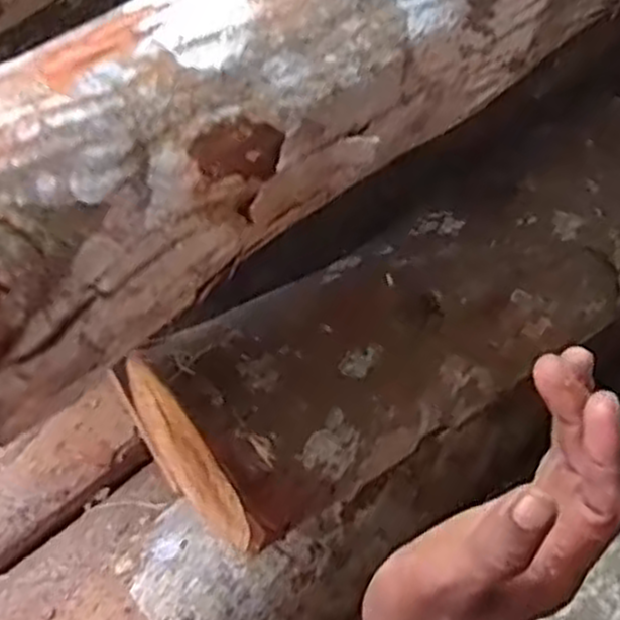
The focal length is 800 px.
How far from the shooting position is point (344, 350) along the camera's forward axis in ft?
1.694

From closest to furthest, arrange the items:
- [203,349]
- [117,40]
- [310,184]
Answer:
[117,40] < [310,184] < [203,349]

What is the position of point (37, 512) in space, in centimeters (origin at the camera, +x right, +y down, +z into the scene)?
(-26.8, 19.7, 79.4)

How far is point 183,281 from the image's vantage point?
38.4 cm

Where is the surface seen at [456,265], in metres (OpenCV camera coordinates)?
(0.101, -0.032, 0.561)

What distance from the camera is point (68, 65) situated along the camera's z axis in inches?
14.01

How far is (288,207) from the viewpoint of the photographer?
41.3 centimetres

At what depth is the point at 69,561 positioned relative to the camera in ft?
2.551

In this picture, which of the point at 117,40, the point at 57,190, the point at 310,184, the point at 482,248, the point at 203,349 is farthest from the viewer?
the point at 482,248

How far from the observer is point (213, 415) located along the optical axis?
18.52 inches

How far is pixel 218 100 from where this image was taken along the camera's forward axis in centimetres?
36.3

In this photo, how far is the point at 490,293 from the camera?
549mm

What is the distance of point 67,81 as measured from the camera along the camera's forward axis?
348mm

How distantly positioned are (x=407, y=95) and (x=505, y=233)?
0.187 m

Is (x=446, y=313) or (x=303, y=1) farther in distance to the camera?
(x=446, y=313)

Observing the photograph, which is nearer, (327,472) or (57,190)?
(57,190)

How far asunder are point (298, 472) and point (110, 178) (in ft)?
0.756

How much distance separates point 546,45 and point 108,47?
0.272m

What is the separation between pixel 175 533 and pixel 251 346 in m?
0.236

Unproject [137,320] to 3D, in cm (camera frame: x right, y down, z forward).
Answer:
(-8.1, 0.4, 37.4)

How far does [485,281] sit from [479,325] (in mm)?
31

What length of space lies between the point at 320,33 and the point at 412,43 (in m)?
0.054
